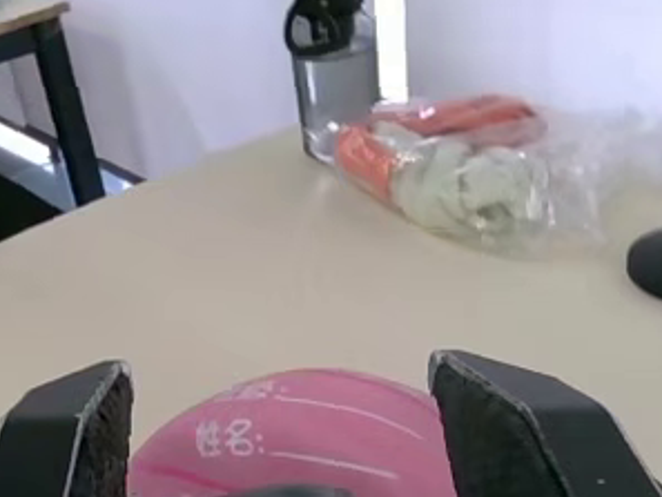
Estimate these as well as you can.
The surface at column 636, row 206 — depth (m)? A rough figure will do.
0.76 m
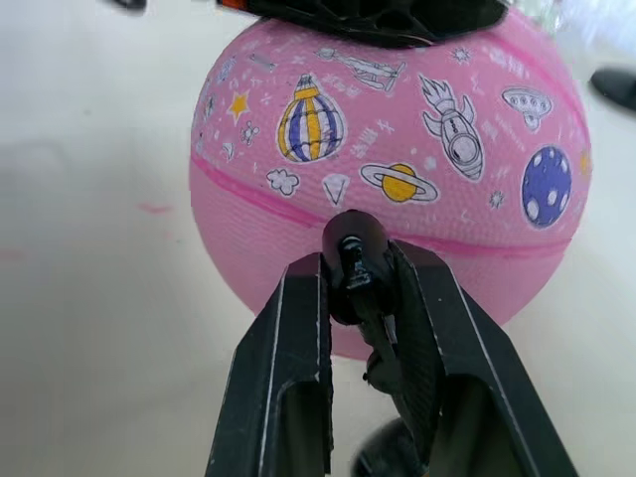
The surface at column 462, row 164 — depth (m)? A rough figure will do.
0.11 m
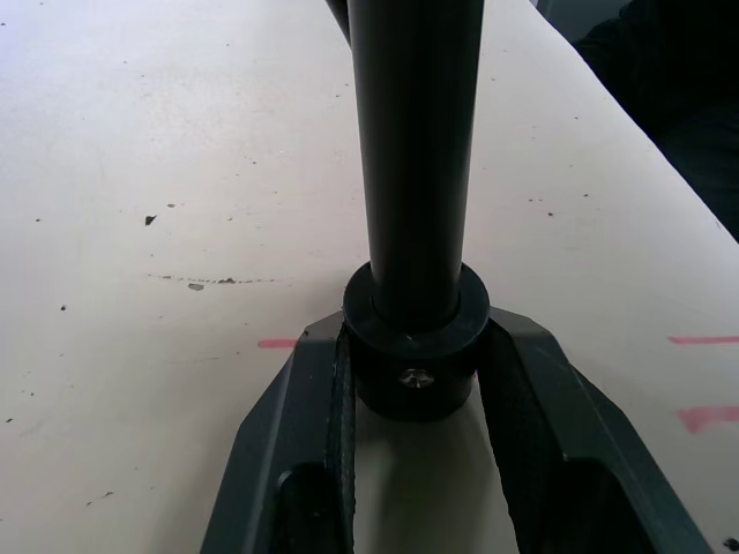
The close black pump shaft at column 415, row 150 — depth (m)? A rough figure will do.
0.06 m
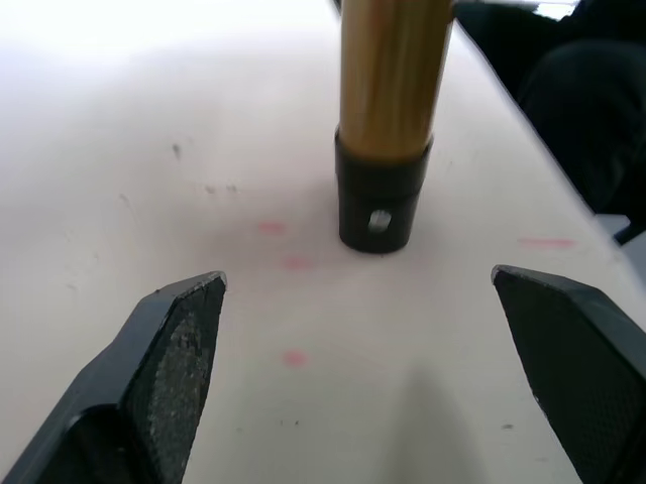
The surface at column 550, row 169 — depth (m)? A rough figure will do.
0.19 m
